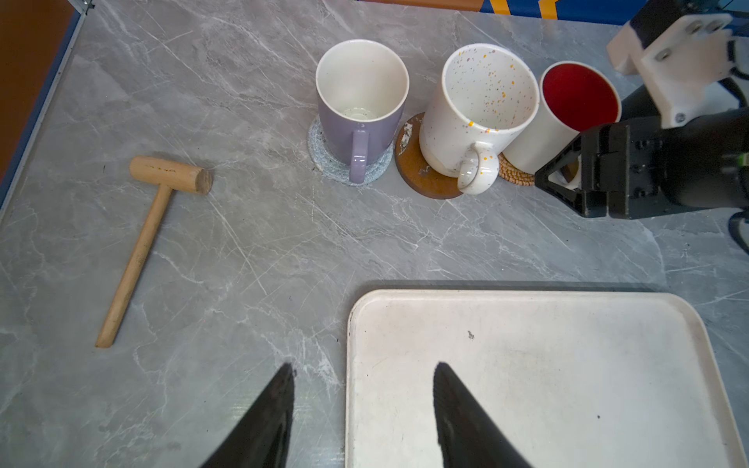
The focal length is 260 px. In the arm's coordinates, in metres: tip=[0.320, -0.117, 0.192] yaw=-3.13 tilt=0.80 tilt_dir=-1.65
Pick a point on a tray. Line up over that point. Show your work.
Tray: pixel (351, 324)
Where the gripper would land: (349, 344)
Gap right in the image ≈ 0.001 m
Gap up in the image ≈ 0.017 m
Image right, in the arm's axes = (cos(yaw), sin(yaw)) = (cos(-3.13), sin(-3.13)) = (-1.000, -0.012)
Image up, in the arm's axes = (-sin(yaw), cos(yaw)) = (0.012, -1.000)
Move = gap right * image right + gap up * image up = 0.001 * (-1.000, -0.012) + 0.017 * (0.012, -1.000) = (-0.001, -0.017) m
New position = tip + move = (0.320, -0.117) + (-0.001, -0.017) = (0.319, -0.134) m
Length of the move = sqrt((-0.001)^2 + (-0.017)^2) = 0.017 m
Lined up to begin with (within 0.02 m)? 0.017 < 0.02, so yes
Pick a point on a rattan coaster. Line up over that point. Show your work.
Rattan coaster: pixel (515, 174)
Where the gripper would land: (349, 344)
Gap right in the image ≈ 0.202 m
Gap up in the image ≈ 0.182 m
Image right, in the arm's axes = (cos(yaw), sin(yaw)) = (cos(-3.13), sin(-3.13)) = (-1.000, -0.012)
Image up, in the arm's axes = (-sin(yaw), cos(yaw)) = (0.012, -1.000)
Move = gap right * image right + gap up * image up = 0.202 * (-1.000, -0.012) + 0.182 * (0.012, -1.000) = (-0.200, -0.184) m
New position = tip + move = (0.320, -0.117) + (-0.200, -0.184) = (0.120, -0.301) m
Length of the move = sqrt((-0.200)^2 + (-0.184)^2) = 0.272 m
Lined up to begin with (within 0.02 m)? 0.272 >= 0.02, so no
